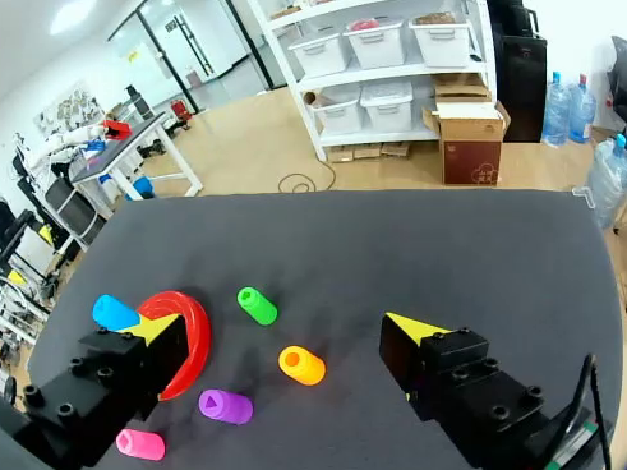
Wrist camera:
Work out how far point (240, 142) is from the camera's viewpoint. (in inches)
Approximately 101.8 inches
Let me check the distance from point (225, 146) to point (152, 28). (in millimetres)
Approximately 3177 millimetres
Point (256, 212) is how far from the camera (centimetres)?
Approximately 46.2 centimetres
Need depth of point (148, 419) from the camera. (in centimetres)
Approximately 25.3 centimetres
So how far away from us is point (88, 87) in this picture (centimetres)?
Approximately 277.4 centimetres
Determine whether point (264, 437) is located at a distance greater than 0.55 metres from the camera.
No
